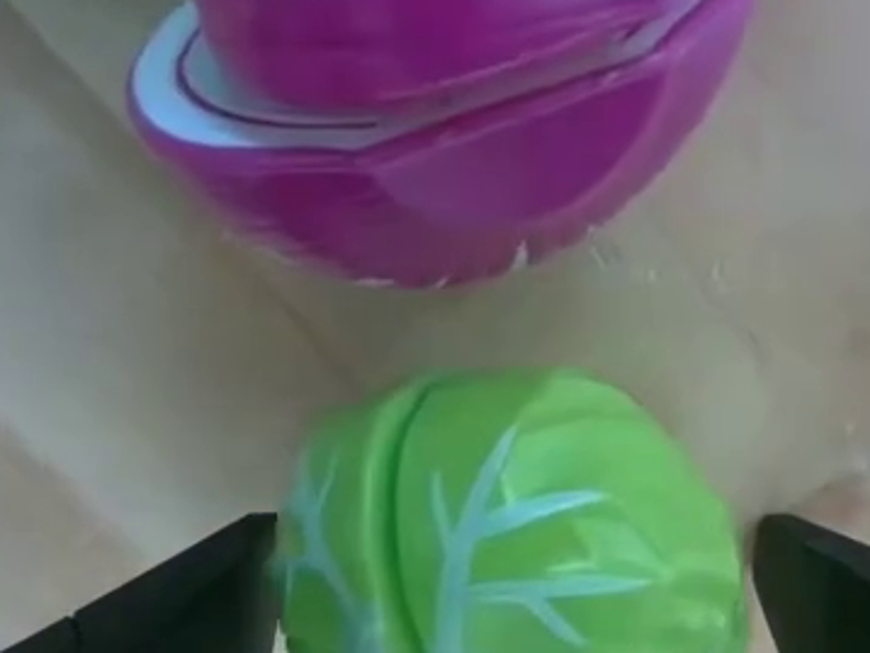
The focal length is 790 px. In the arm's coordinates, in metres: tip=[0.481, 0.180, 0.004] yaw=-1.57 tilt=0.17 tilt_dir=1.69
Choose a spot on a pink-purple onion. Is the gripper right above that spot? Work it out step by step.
Pink-purple onion: at (421, 112)
Going straight down, the gripper lands at: (543, 550)
Gap right in the image ≈ -0.008 m
Gap up in the image ≈ 0.057 m
Image right, in the arm's axes = (cos(yaw), sin(yaw)) = (cos(-1.57), sin(-1.57)) = (0.001, -1.000)
Image up, in the arm's axes = (-sin(yaw), cos(yaw)) = (1.000, 0.001)
Move = gap right × image right + gap up × image up = -0.008 × (0.001, -1.000) + 0.057 × (1.000, 0.001) = (0.057, 0.008) m
New position = tip + move = (0.481, 0.180) + (0.057, 0.008) = (0.538, 0.188) m
Length of the move = √(0.057² + 0.008²) = 0.058 m
Lined up (within 0.02 m)? 0.058 ≥ 0.02, so no
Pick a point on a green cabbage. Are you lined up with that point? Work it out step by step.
Green cabbage: at (509, 581)
Going straight down, the gripper lands at: (543, 550)
Gap right in the image ≈ -0.001 m
Gap up in the image ≈ 0.015 m (measured parallel to the ground, though from here the point appears below the landing spot)
Image right, in the arm's axes = (cos(yaw), sin(yaw)) = (cos(-1.57), sin(-1.57)) = (0.001, -1.000)
Image up, in the arm's axes = (-sin(yaw), cos(yaw)) = (1.000, 0.001)
Move = gap right × image right + gap up × image up = -0.001 × (0.001, -1.000) + 0.015 × (1.000, 0.001) = (0.015, 0.001) m
New position = tip + move = (0.481, 0.180) + (0.015, 0.001) = (0.496, 0.181) m
Length of the move = √(0.015² + 0.001²) = 0.015 m
Lined up (within 0.02 m)? 0.015 < 0.02, so yes
